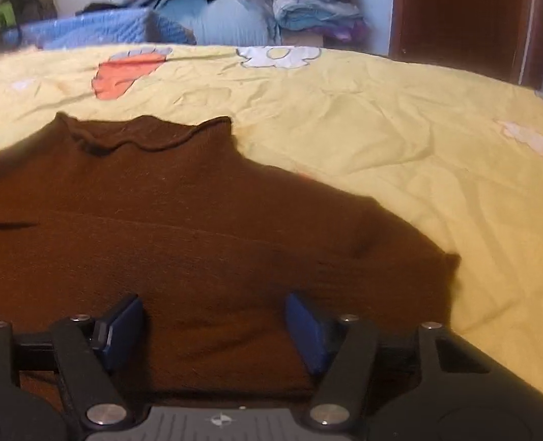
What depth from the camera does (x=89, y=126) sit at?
0.283m

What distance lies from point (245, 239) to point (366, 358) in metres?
0.105

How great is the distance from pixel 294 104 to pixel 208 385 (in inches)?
10.39

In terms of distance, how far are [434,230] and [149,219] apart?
0.525 ft

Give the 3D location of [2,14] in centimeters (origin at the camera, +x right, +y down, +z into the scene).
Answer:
(-175.7, -141.1, 177.2)

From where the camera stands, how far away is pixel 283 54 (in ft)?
1.419

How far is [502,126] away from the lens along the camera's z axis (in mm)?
310

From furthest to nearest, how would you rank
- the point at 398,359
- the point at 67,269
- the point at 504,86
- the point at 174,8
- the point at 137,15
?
the point at 174,8, the point at 137,15, the point at 504,86, the point at 67,269, the point at 398,359

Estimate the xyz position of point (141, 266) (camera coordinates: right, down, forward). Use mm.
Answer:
(-57, 21, 160)

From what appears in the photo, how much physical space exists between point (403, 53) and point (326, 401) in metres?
2.410

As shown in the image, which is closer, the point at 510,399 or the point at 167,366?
the point at 510,399

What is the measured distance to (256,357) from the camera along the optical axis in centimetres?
12.7

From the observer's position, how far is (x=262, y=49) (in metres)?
0.455

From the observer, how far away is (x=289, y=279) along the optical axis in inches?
6.31

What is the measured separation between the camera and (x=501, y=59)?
1974 millimetres

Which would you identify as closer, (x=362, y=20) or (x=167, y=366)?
(x=167, y=366)

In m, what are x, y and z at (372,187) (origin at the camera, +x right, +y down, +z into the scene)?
(0.064, -0.020, 0.231)

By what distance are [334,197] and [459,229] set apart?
7.7 centimetres

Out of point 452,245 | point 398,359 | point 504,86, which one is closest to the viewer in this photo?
point 398,359

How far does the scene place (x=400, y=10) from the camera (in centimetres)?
191.0

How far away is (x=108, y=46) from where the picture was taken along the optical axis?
0.512 m

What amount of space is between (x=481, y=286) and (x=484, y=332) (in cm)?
2.8

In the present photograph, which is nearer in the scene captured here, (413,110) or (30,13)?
(413,110)
